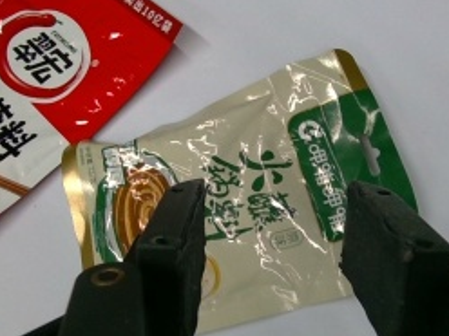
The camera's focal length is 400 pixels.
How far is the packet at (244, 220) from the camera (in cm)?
22.2
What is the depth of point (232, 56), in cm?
25.0
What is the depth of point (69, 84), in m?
0.257
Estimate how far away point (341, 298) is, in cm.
19.6
